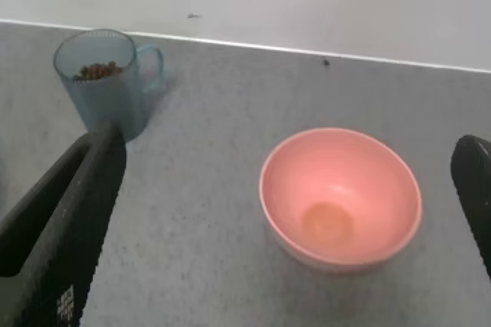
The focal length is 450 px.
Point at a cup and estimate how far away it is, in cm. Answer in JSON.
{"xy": [111, 97], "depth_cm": 46.8}
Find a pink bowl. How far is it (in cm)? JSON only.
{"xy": [340, 196], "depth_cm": 47.5}
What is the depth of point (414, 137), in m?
0.547
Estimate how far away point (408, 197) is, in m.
0.420
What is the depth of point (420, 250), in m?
0.454
